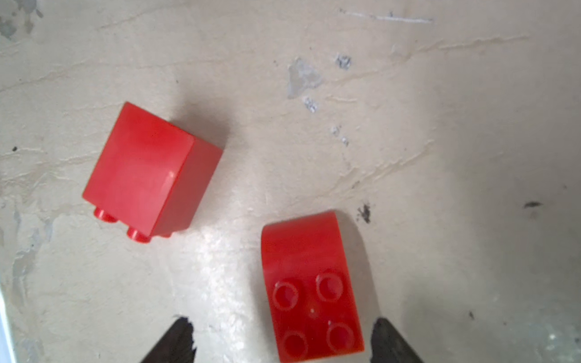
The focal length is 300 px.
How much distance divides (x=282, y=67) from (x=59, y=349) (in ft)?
0.54

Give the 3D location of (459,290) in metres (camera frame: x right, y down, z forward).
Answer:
(0.068, 0.041, 0.124)

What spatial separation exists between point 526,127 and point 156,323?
0.18 m

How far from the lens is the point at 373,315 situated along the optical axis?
12.8 centimetres

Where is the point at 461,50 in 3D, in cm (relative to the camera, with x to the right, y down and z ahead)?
(7.2, -5.2, 12.9)

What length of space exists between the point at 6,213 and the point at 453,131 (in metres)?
0.22

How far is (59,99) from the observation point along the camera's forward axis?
0.488 ft

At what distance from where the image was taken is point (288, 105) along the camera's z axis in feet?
0.45

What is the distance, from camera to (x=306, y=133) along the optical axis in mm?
134

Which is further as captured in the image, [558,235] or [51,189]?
[51,189]

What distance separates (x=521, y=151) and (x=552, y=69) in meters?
0.03

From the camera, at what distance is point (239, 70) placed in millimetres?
139

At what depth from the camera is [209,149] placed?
0.403ft

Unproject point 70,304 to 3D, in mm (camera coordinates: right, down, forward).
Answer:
(-106, 55, 143)

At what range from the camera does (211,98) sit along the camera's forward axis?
140 millimetres

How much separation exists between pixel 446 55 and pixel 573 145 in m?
0.06

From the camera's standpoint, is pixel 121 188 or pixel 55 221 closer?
pixel 121 188

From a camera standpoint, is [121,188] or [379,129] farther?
[379,129]

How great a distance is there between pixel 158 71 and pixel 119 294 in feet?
0.33

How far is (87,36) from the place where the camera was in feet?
0.49

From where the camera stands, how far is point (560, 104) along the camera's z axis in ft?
0.41
